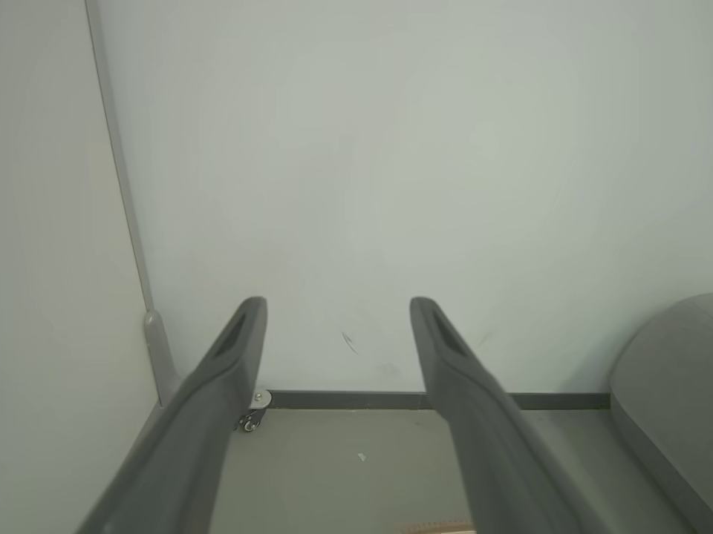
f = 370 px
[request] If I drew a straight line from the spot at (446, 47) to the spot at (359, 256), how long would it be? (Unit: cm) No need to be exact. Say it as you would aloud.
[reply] thirty-two centimetres
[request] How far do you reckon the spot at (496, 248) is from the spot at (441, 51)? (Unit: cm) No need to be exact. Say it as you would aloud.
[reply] thirty-one centimetres
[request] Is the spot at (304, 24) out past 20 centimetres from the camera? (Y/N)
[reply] Y
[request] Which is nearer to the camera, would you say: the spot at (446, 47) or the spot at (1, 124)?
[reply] the spot at (1, 124)
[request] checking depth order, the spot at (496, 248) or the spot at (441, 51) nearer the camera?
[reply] the spot at (441, 51)
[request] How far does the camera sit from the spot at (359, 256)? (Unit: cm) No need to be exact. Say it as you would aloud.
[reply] fifty-nine centimetres
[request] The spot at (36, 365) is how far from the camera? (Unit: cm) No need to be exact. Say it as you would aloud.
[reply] thirty-five centimetres
